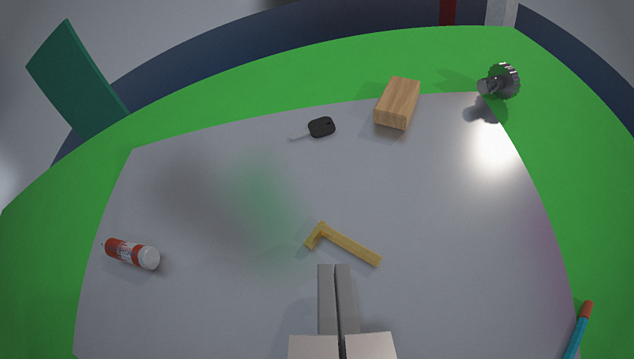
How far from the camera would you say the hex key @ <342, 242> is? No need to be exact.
15 centimetres
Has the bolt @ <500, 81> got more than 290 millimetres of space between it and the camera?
nope
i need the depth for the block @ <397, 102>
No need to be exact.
19 centimetres
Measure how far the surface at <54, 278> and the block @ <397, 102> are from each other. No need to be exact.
46 centimetres
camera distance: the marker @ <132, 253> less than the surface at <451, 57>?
yep
